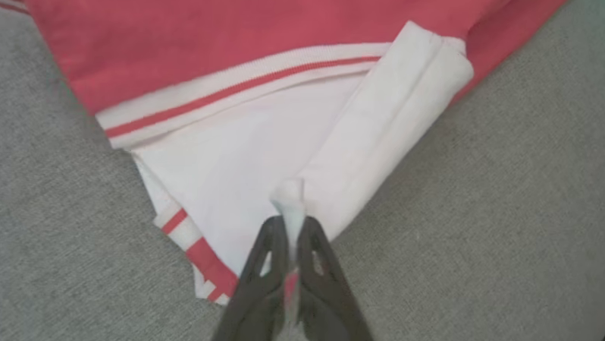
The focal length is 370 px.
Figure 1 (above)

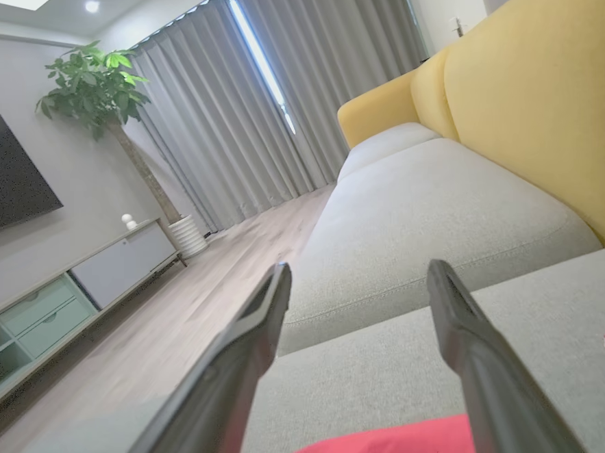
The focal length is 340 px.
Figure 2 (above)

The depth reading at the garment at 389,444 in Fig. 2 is 19.9 cm.
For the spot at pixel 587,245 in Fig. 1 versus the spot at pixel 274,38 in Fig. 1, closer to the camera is the spot at pixel 274,38 in Fig. 1.
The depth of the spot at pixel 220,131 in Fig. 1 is 16.1 cm.
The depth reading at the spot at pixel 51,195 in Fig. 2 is 262.4 cm.
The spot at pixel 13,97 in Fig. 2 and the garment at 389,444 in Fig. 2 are 351.3 cm apart.
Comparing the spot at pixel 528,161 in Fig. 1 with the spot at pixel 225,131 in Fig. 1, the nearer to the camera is the spot at pixel 225,131 in Fig. 1.
